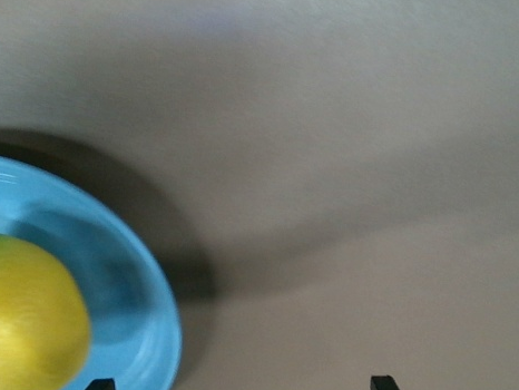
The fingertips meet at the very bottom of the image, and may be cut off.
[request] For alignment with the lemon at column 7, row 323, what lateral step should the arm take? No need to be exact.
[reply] 4 inches left.
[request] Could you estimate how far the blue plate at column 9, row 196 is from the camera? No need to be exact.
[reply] Approx. 9 inches.
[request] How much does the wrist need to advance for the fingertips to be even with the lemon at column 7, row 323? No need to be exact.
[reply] Approx. 1 inch.
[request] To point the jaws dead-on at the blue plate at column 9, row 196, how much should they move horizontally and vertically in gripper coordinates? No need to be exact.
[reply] Move the gripper 5 inches left and 3 inches up.
